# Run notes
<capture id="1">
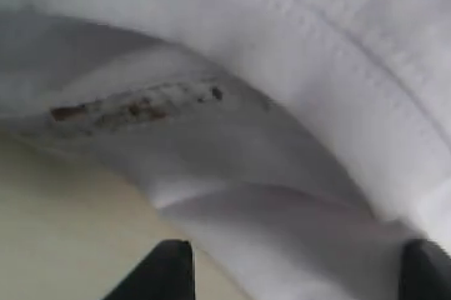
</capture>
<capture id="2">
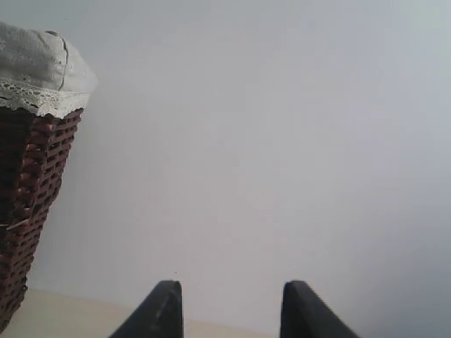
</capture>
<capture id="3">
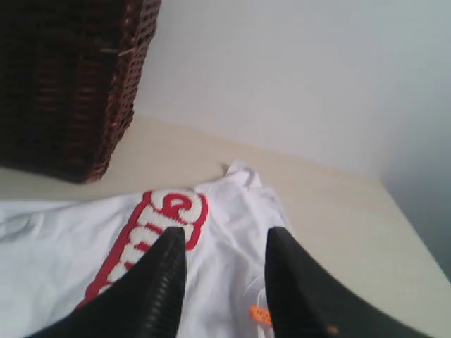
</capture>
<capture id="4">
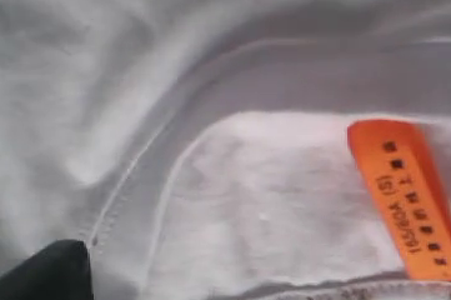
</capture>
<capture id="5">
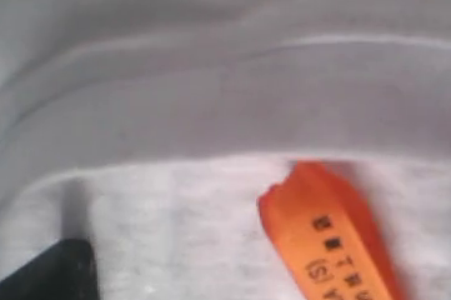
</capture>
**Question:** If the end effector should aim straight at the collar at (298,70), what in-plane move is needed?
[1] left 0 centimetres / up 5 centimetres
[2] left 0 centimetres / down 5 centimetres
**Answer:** [1] left 0 centimetres / up 5 centimetres

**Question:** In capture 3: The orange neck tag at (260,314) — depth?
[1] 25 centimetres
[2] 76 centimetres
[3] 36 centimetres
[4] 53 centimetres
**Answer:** [3] 36 centimetres

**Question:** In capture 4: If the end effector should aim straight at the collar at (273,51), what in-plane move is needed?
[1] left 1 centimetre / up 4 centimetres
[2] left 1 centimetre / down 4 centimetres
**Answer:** [1] left 1 centimetre / up 4 centimetres

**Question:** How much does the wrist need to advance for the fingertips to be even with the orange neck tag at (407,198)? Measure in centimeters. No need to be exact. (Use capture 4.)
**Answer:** 3 centimetres

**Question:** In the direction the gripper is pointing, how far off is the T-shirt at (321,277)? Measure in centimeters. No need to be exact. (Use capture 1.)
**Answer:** 2 centimetres

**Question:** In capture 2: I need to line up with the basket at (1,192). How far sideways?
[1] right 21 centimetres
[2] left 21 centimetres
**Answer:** [2] left 21 centimetres

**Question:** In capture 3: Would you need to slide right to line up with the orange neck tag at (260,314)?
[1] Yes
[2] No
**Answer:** [1] Yes

